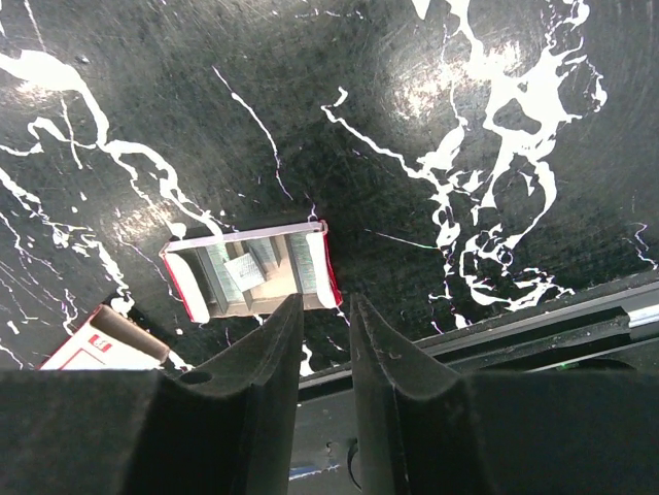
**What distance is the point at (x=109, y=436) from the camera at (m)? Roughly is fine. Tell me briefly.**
0.03 metres.

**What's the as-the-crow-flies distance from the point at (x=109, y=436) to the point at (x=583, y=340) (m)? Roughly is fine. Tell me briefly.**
roughly 0.23 metres

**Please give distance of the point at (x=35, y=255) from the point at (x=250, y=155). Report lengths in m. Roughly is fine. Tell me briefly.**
About 0.11 metres, straight-line.

